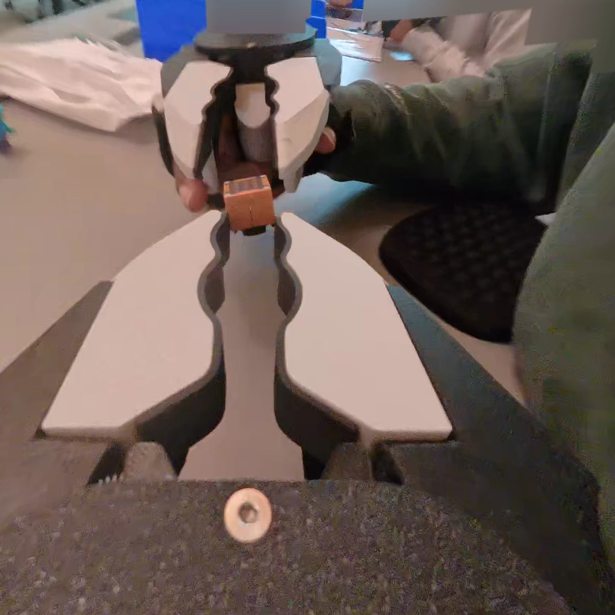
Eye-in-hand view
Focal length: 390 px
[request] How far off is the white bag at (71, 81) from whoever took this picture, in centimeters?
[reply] It's 38.0 cm away.
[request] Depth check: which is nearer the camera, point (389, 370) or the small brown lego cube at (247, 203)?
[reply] point (389, 370)
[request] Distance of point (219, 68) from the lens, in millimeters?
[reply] Somewhere near 184 mm.
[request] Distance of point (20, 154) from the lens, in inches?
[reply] Approximately 12.6 in.
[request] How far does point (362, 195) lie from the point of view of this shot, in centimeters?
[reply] About 39.2 cm from the camera.
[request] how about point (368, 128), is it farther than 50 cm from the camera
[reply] No.
